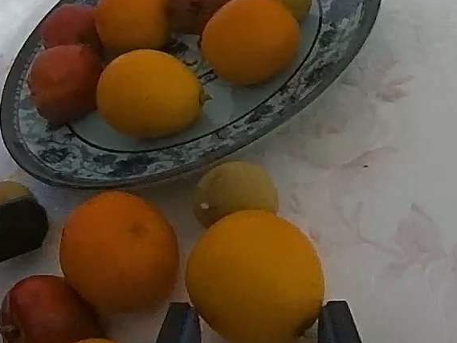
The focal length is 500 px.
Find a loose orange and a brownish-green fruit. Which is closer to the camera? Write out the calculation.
Loose orange: pixel (255, 279), depth ≈ 11.4 cm
Brownish-green fruit: pixel (234, 193), depth ≈ 14.0 cm
Compare the depths: 11.4 < 14.0
Answer: loose orange
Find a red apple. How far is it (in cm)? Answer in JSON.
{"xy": [48, 319], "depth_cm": 12.7}
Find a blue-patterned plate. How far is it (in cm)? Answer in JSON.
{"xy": [341, 36], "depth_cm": 17.4}
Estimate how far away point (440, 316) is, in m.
0.123
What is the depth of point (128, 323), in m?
0.147
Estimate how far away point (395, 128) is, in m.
0.159
